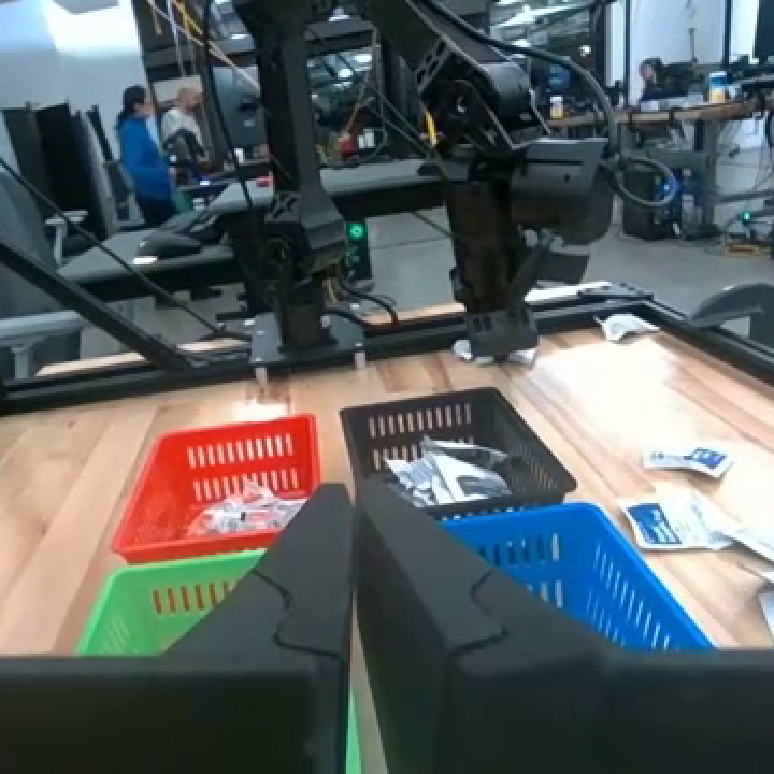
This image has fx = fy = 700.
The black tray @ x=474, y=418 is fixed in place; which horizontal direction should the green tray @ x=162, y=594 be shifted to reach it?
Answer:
Right
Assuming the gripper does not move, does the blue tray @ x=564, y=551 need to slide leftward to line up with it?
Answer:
Yep
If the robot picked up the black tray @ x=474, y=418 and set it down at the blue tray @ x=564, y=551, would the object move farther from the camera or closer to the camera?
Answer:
Closer
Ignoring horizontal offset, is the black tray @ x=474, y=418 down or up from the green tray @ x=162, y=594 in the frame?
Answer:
Up
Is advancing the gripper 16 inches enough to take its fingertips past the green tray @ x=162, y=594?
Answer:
Yep
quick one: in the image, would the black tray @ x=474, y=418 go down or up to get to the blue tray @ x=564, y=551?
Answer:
Down
